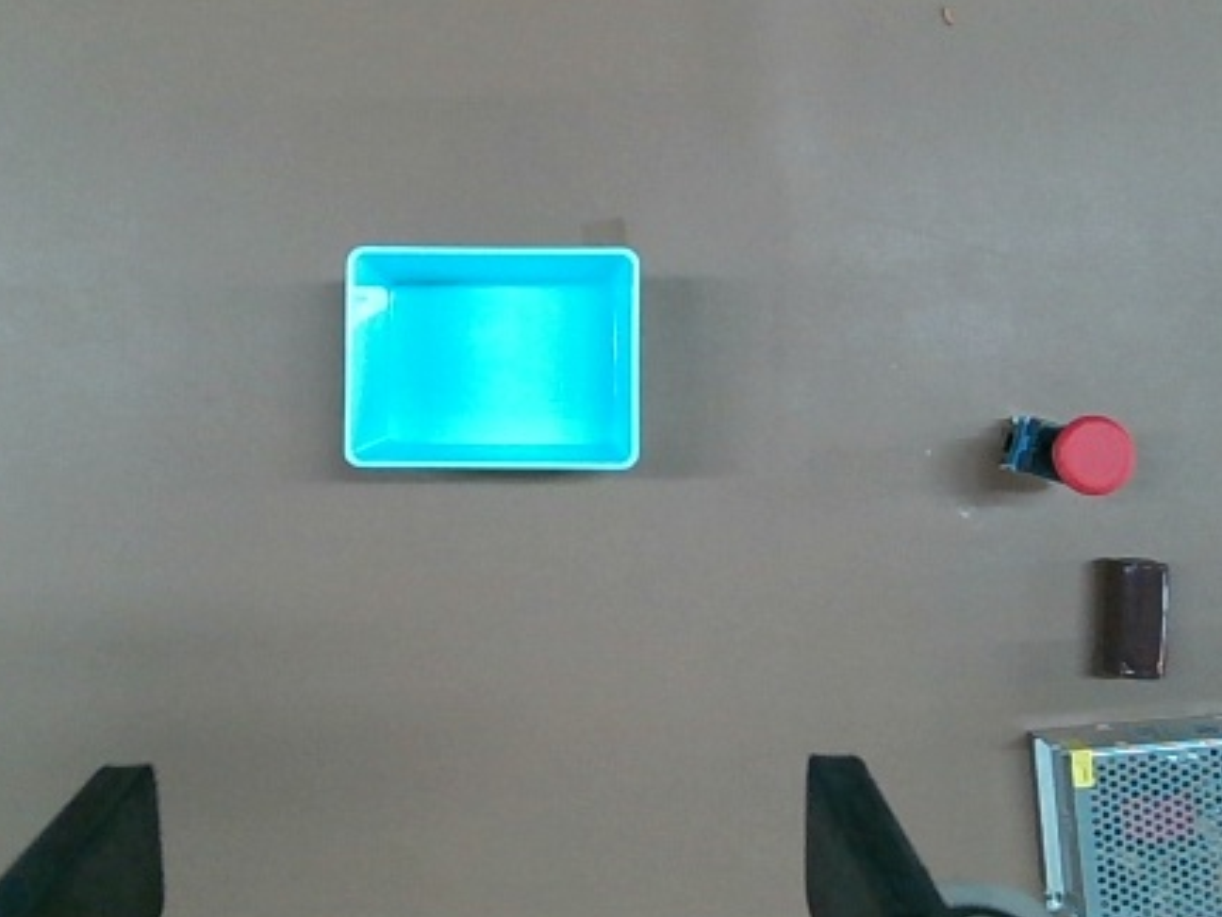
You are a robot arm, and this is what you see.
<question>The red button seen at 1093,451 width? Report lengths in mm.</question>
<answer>39 mm</answer>
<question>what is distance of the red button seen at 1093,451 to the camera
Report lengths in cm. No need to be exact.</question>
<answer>52 cm</answer>
